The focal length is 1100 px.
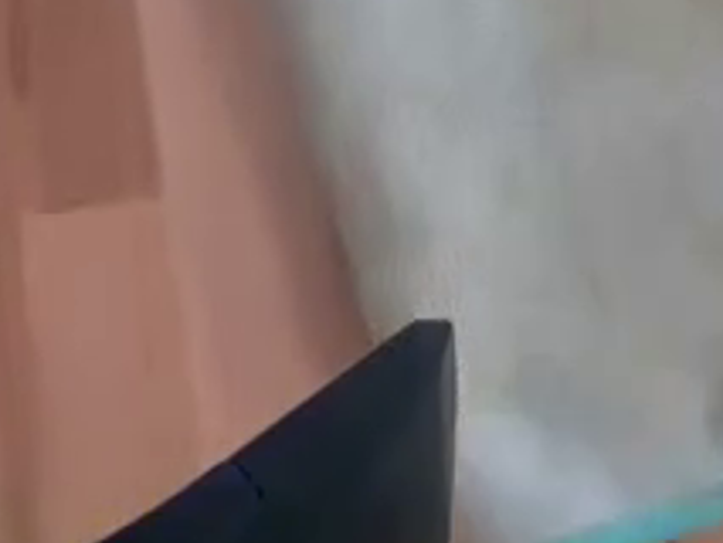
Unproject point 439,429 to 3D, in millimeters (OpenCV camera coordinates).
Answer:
(7, 13, 93)

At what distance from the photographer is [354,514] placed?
0.07m

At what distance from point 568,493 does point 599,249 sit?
0.05 metres

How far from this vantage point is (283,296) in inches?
8.96

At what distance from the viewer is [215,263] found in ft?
0.75

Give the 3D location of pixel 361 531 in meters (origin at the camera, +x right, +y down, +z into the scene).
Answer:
(0.000, 0.016, 0.072)

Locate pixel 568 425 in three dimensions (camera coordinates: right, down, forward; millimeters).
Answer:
(42, 31, 221)

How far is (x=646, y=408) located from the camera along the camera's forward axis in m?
0.22

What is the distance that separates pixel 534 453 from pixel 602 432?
0.56 inches

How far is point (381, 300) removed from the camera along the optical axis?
225 millimetres

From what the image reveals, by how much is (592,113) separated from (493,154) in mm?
22

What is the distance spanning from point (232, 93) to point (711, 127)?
3.83 inches

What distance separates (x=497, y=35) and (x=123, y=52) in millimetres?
76

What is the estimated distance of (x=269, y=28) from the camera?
0.23 meters

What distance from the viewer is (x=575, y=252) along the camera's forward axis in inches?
8.64

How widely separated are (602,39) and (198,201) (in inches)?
3.47

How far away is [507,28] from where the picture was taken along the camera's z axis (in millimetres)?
220

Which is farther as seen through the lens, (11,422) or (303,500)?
(11,422)

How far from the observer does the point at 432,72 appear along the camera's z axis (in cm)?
22.2
